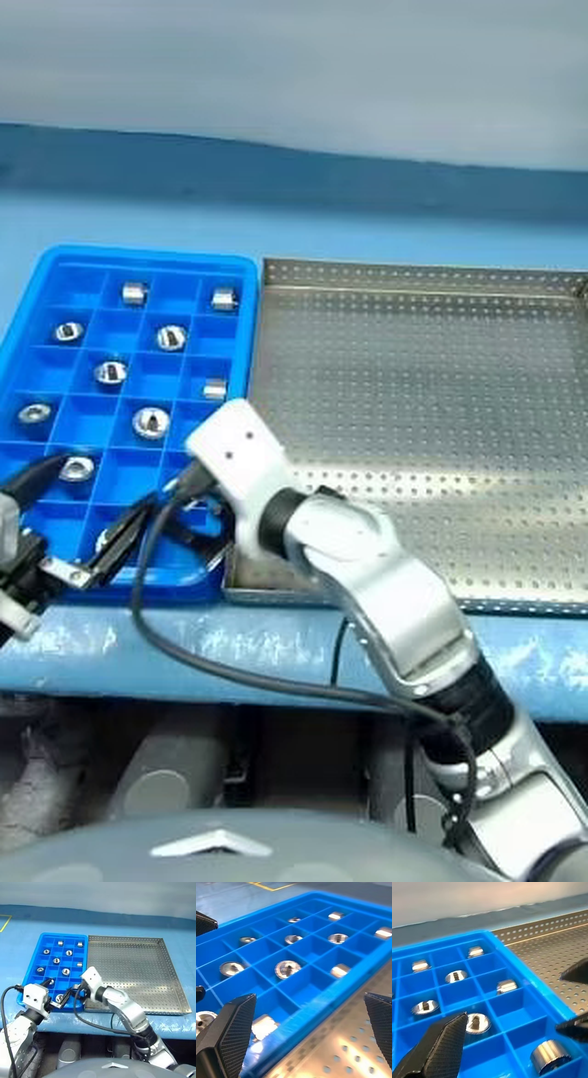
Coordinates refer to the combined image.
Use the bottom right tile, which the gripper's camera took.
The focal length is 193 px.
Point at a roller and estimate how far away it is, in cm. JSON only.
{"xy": [549, 1056], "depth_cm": 16.9}
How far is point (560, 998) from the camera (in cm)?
28.8
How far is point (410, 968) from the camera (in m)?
0.318
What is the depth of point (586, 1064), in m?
0.159
